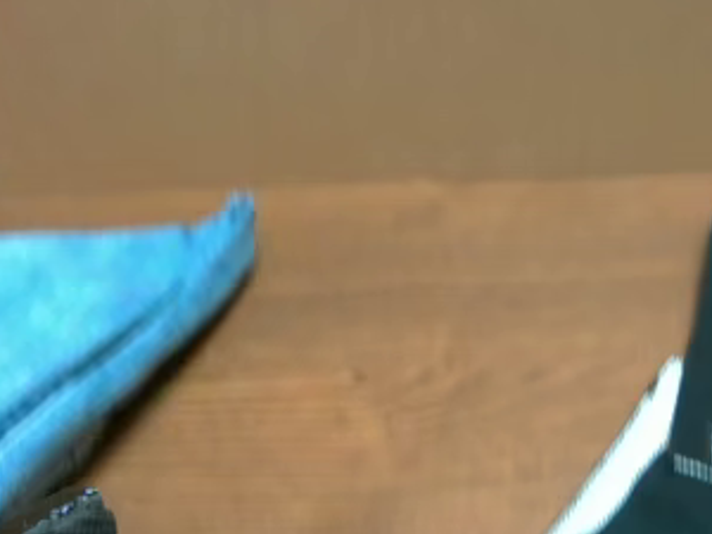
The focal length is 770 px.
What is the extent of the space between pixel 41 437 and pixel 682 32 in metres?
0.478

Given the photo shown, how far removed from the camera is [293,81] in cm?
60.9

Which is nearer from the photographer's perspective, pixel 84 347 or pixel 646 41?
pixel 84 347

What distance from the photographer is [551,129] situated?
58.8 centimetres

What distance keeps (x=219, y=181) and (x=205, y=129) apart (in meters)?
0.045

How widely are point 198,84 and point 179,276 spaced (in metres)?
0.224

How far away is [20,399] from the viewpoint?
35.5cm

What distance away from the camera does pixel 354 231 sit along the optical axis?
1.844 ft

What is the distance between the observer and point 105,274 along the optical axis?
0.490m

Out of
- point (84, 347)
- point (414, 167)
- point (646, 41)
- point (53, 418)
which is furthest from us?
point (414, 167)

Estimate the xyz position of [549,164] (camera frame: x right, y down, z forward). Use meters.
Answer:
(0.156, -0.082, 0.603)

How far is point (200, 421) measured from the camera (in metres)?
0.399

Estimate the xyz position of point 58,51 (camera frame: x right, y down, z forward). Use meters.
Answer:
(-0.223, -0.166, 0.632)

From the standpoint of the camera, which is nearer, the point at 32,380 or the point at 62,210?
the point at 32,380

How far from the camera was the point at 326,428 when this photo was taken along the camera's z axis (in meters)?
0.381

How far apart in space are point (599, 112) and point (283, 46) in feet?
0.805

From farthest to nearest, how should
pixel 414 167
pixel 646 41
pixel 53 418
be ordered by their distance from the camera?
pixel 414 167
pixel 646 41
pixel 53 418

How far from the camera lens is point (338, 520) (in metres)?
0.328

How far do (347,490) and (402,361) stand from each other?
9.4cm

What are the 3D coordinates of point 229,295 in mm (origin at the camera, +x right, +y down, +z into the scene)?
(-77, 18, 505)

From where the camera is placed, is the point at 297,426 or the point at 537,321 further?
the point at 537,321

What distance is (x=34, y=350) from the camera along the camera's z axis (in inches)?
15.94

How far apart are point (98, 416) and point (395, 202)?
0.295 meters
